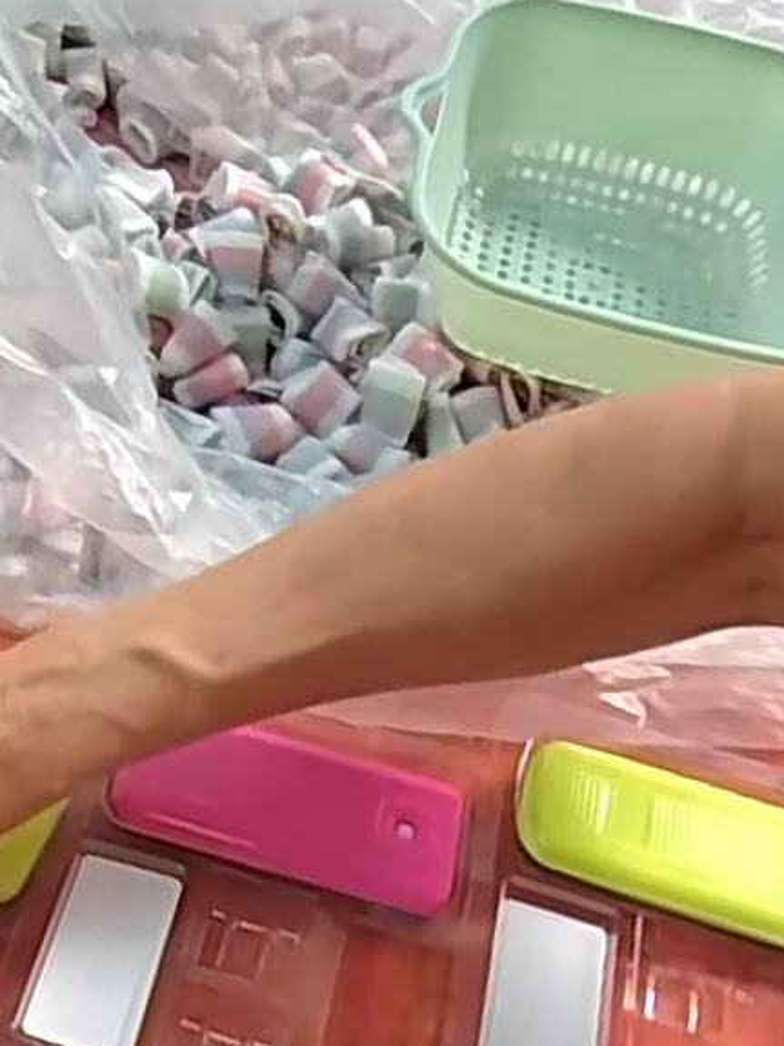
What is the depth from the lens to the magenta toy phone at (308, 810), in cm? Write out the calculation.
Opposite edges: (114, 776), (457, 875)
True span parallel to the image plane: about 10.8 cm
Span in pixels = sqrt((457 - 114)^2 + (875 - 776)^2) = 357 px
Focal length: about 1260 px
Depth = focal length * true span / span in pixels = 1260 * 10.8 / 357 = 38.1 cm
